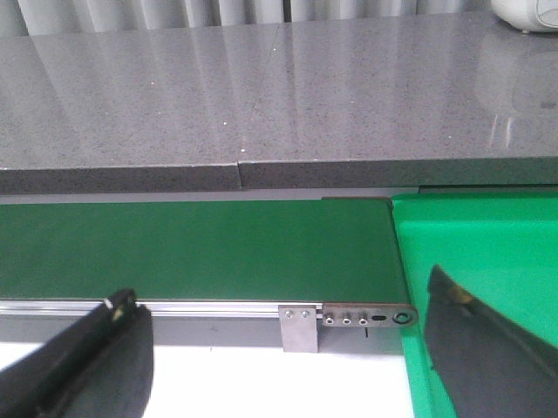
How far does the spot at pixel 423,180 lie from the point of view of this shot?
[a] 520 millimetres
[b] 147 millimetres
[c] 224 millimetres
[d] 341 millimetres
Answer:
a
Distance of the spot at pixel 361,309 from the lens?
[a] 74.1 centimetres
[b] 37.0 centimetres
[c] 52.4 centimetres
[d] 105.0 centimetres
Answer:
b
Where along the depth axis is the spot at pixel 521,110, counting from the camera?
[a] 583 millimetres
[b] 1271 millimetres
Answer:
a
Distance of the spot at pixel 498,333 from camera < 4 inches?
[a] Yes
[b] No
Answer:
a
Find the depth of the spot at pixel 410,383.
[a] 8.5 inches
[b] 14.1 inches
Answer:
b
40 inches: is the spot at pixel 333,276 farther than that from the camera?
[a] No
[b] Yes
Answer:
a
